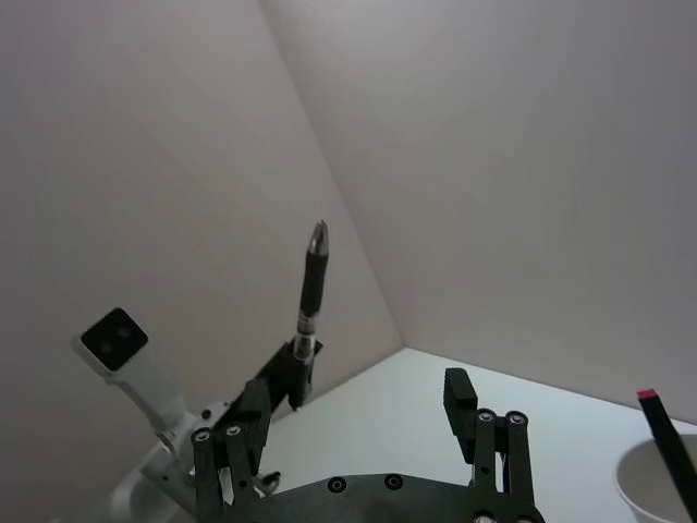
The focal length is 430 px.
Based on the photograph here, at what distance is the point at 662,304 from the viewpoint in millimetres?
442

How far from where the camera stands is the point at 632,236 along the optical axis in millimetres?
437

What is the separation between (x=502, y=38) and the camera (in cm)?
46.1

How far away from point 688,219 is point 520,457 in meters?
0.380

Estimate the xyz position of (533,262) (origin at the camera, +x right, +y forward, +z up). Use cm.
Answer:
(25.1, 57.1, 0.0)

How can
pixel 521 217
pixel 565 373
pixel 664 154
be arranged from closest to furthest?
pixel 664 154 < pixel 521 217 < pixel 565 373

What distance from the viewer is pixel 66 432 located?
2.392 ft

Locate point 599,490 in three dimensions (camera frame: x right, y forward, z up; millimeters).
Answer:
(261, 437, -235)

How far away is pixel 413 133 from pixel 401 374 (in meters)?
0.495

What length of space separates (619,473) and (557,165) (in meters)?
0.317

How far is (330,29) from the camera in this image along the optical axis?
713 millimetres

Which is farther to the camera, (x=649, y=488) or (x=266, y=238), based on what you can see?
(x=266, y=238)

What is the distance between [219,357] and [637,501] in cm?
70.0

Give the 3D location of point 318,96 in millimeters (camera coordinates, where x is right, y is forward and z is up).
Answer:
(-53, 846, 328)

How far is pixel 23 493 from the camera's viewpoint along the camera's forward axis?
0.710 metres

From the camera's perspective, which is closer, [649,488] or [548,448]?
[649,488]

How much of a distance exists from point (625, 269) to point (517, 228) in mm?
141

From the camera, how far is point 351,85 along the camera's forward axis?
73.5 cm

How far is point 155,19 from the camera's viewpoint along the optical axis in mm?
758

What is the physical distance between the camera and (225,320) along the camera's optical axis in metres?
0.834

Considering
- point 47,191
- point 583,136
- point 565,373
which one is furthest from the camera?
point 47,191

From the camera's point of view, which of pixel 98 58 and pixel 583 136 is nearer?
pixel 583 136

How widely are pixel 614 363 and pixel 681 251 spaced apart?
0.611 feet
